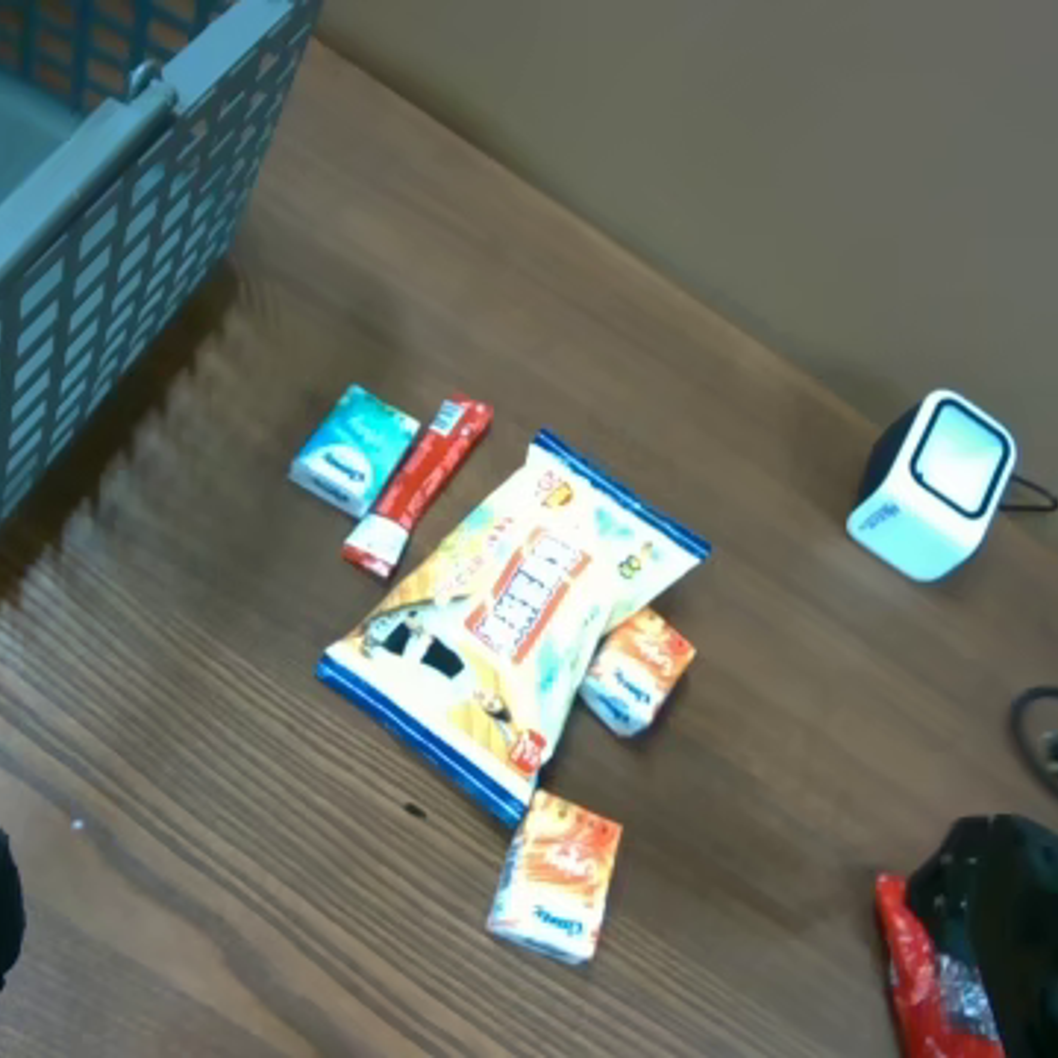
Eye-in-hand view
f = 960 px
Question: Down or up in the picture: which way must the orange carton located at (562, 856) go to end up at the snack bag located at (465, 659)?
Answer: up

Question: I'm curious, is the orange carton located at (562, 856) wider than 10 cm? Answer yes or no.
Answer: No.

